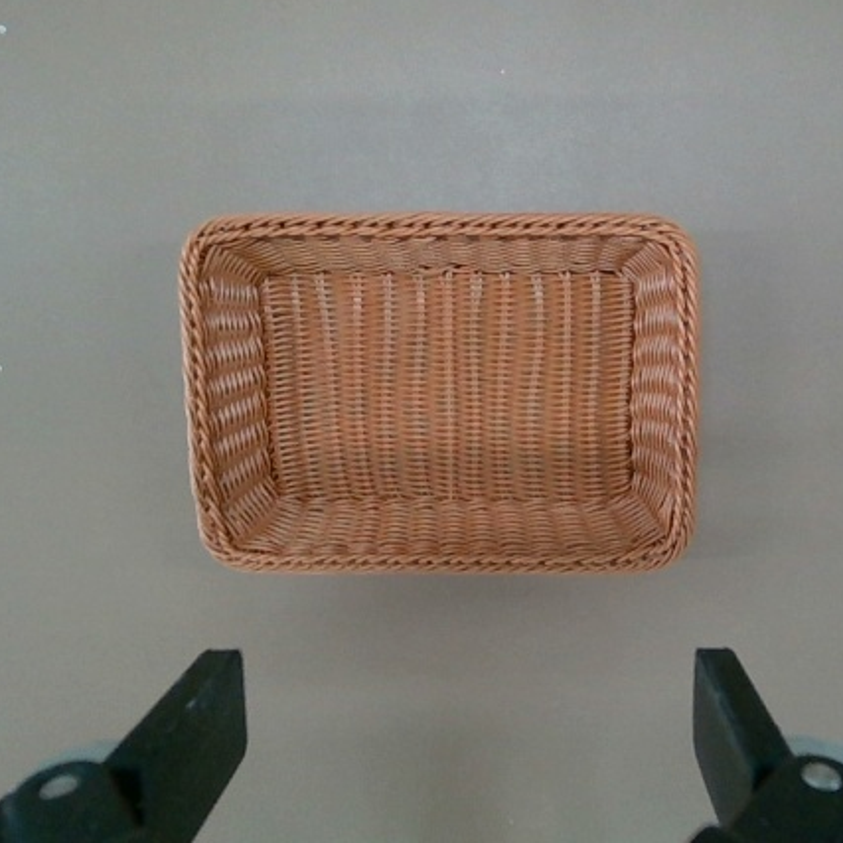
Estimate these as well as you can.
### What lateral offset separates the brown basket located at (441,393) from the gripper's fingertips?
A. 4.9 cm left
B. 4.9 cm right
A

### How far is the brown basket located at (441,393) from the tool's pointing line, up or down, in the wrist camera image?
1.4 cm up

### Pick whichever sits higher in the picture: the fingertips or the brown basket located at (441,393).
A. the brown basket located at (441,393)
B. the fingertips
A

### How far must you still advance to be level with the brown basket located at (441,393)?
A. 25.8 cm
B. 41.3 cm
B

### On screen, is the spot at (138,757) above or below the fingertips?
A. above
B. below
B

